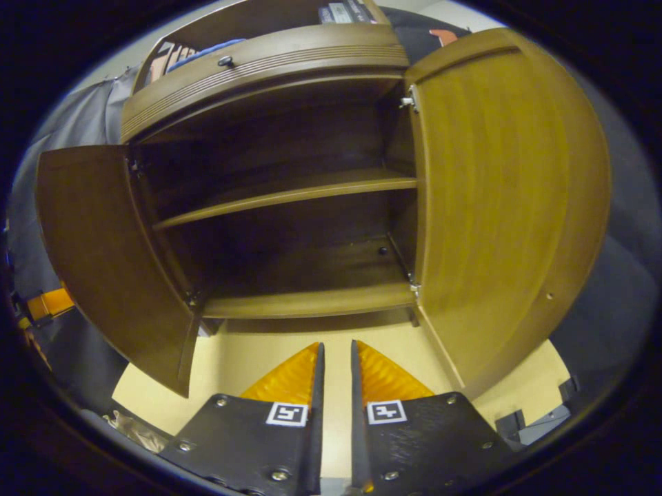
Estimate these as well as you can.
**Question:** Is the point at [439, 139] more in the foreground than the table at [252, 354]? Answer yes or no.
**Answer:** yes

**Question:** Estimate depth: the cabinet at [300, 227].
**Answer:** approximately 76.0 centimeters

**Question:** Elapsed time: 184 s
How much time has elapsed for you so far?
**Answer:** 184 seconds

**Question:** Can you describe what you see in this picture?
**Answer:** A brown cabinet with its doors wide open and an empty shelved interior stands on a pale surface, with two orange and black gripper fingers in front of it.

**Question:** Estimate, in the real 3D scene, the distance from the table at [252, 354] to the cabinet at [300, 227].
**Answer:** approximately 48.8 centimeters

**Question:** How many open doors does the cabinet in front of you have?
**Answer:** Two

**Question:** How far away does the point at [348, 142] sit from the point where this was shot?
**Answer:** approximately 56.9 centimeters

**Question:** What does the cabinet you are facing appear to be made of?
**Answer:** Wood

